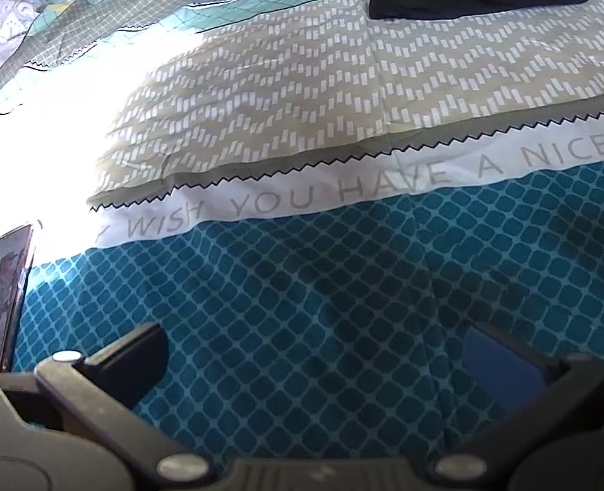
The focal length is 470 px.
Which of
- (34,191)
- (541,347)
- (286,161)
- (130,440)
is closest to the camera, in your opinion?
(130,440)

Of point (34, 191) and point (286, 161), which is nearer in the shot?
point (286, 161)

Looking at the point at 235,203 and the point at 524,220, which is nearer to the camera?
the point at 524,220

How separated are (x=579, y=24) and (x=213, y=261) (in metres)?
0.357

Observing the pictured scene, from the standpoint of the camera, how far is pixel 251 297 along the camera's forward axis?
243mm

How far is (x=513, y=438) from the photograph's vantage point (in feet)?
0.217

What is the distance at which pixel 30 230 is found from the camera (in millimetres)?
342

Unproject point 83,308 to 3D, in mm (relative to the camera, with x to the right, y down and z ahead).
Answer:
(-139, 42, 275)

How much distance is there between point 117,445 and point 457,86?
1.034 ft

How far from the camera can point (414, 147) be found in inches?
11.21

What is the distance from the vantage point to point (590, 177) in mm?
230

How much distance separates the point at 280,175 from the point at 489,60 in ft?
0.617

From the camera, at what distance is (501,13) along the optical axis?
1.199 feet

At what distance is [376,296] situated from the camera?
22.3 cm

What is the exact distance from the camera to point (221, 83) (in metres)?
0.409

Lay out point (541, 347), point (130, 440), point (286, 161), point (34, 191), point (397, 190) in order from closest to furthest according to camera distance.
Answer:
point (130, 440)
point (541, 347)
point (397, 190)
point (286, 161)
point (34, 191)

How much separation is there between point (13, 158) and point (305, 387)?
0.438 m

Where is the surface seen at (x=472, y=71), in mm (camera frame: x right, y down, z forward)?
(127, -129, 318)

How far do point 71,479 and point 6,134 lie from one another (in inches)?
23.18

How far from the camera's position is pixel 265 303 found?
0.238 m

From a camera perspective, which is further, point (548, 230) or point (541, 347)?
point (548, 230)

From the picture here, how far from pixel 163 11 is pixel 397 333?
566 mm

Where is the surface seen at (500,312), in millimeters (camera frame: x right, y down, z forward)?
(89, 31, 198)
